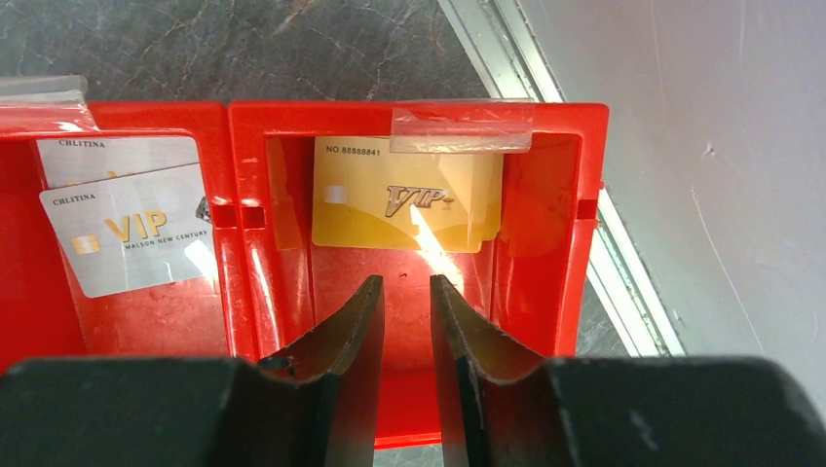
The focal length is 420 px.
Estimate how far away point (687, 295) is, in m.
0.27
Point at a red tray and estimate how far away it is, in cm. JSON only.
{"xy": [520, 279], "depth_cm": 19.3}
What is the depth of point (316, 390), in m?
0.05
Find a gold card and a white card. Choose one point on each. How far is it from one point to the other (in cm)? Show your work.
Gold card: pixel (402, 201), depth ≈ 20.5 cm
White card: pixel (132, 229), depth ≈ 19.6 cm
Gap across the image ≈ 12.7 cm
Depth gap = 20.5 - 19.6 = 0.9 cm
Distance = sqrt(gap across the image^2 + depth gap^2) = sqrt(12.7^2 + 0.9^2) = 12.7 cm
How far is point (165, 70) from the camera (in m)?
0.19
